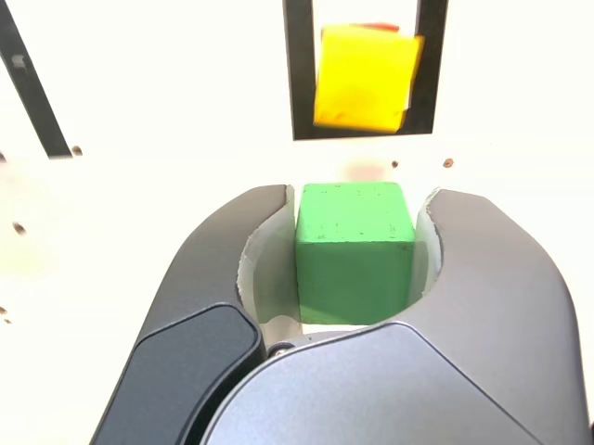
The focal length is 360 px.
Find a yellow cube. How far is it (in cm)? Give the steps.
Location: (368, 65)
Endpoints: (362, 129), (373, 29)
Apparent span = √((373 - 362)² + (129 - 29)²) = 101 px
True span ≈ 4.2 cm
Depth = focal length × true span / apparent span = 360 × 4.2 / 101 = 15.0 cm
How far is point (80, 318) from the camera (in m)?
0.369
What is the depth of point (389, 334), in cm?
6.0
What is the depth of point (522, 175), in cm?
26.5
